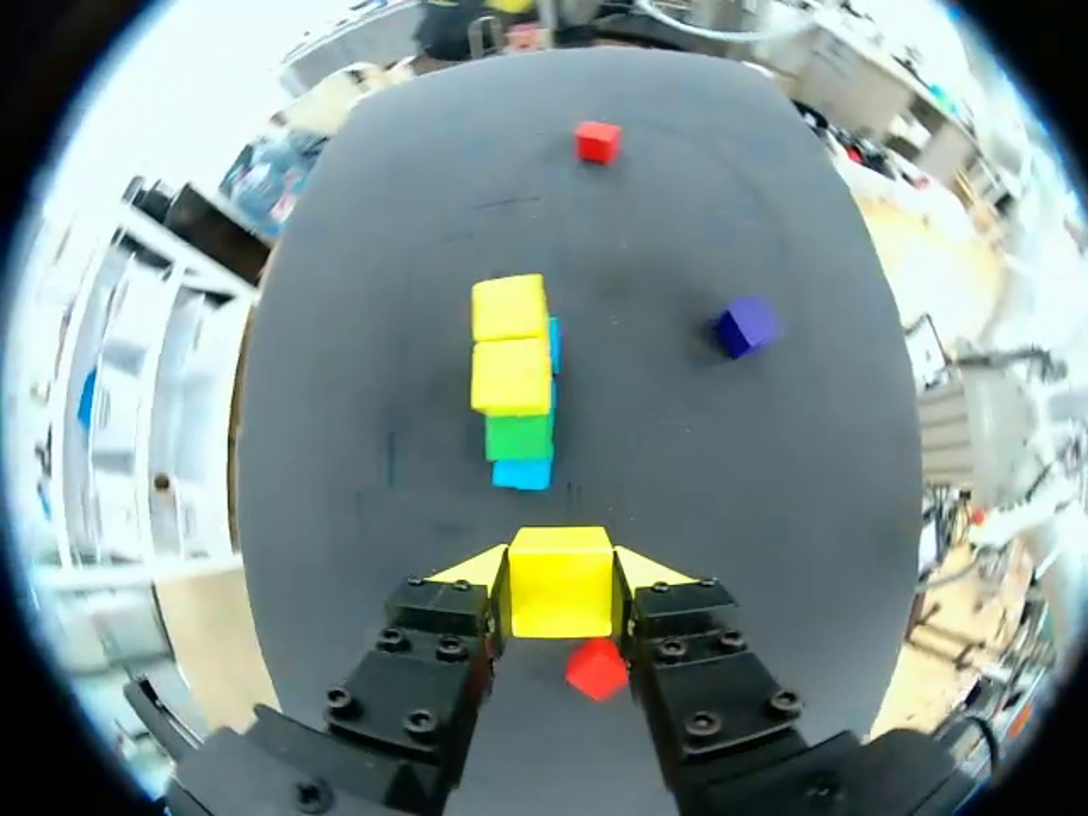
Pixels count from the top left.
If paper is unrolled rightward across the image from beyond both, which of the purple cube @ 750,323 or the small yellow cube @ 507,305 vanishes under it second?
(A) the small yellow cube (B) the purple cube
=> B
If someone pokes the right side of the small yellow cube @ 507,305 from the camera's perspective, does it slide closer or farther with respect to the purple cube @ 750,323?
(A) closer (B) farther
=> B
